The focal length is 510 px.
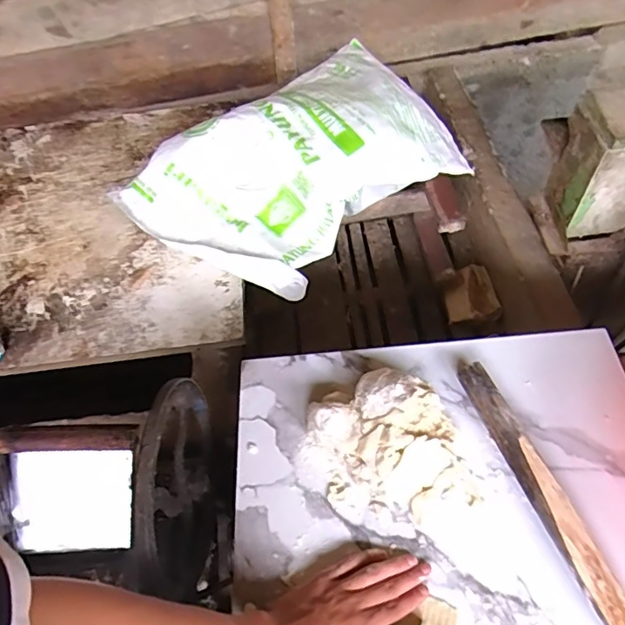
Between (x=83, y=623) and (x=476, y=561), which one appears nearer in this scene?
(x=83, y=623)

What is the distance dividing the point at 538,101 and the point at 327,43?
26.81 inches

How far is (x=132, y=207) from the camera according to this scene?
1014mm

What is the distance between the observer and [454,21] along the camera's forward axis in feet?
4.665

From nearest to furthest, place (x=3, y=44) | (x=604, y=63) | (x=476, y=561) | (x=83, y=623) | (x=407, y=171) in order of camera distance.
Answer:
(x=83, y=623)
(x=476, y=561)
(x=407, y=171)
(x=3, y=44)
(x=604, y=63)

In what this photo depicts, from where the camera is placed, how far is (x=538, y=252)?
41.47 inches

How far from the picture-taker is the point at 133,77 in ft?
4.177

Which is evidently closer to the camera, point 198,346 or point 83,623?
point 83,623

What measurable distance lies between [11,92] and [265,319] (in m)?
0.858

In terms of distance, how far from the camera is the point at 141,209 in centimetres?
101.7

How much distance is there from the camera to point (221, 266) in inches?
40.43

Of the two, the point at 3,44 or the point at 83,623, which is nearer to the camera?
the point at 83,623

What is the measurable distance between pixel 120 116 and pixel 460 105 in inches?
34.80

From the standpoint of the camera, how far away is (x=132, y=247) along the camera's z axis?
1.102 m

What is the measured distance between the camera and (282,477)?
23.97 inches

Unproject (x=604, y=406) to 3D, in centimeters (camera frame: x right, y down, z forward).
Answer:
(35.2, 11.4, 61.8)

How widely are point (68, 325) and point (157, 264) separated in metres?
0.209

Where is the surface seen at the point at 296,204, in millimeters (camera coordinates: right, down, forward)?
(-32, -214, 1021)

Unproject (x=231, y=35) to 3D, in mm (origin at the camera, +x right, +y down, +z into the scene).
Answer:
(-205, -707, 1304)

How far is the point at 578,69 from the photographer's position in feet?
4.960

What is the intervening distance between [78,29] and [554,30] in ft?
4.267

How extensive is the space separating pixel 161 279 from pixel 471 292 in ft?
2.178

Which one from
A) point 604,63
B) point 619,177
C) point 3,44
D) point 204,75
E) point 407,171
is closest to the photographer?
point 619,177
